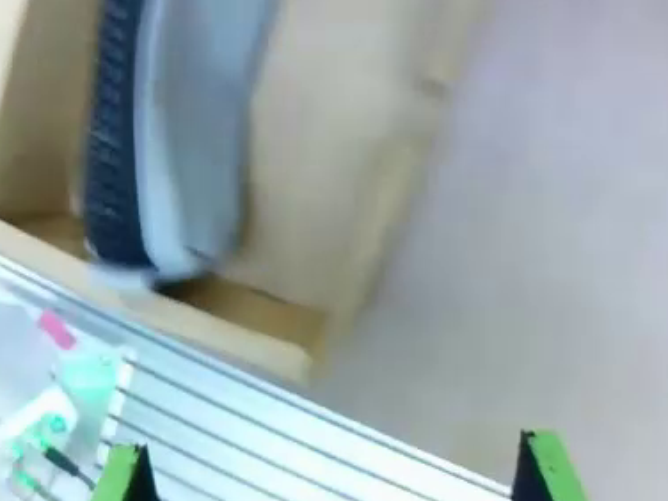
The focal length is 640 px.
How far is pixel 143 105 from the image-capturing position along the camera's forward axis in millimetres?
227

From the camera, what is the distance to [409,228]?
0.326m

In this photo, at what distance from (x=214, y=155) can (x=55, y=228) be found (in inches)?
3.73

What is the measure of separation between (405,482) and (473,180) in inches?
11.62

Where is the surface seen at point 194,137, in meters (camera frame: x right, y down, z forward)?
(-0.058, -0.048, 0.267)

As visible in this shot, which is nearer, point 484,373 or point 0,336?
point 484,373

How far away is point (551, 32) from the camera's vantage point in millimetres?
295

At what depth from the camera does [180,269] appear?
26.3 centimetres

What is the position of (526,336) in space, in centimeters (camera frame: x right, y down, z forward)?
(10.0, 4.4, 32.4)

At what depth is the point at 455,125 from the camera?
0.312 m

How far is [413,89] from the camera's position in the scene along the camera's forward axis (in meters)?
0.310

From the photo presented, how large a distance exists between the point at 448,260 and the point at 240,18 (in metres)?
0.156

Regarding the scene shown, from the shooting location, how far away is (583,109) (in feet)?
0.978

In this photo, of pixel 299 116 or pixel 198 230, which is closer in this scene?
pixel 198 230

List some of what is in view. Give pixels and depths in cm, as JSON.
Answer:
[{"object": "grey pouch", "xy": [183, 50], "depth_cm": 25.1}]

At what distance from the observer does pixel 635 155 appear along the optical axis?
29.6cm

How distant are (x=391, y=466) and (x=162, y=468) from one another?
207 mm

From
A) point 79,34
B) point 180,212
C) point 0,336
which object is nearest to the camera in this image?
point 180,212
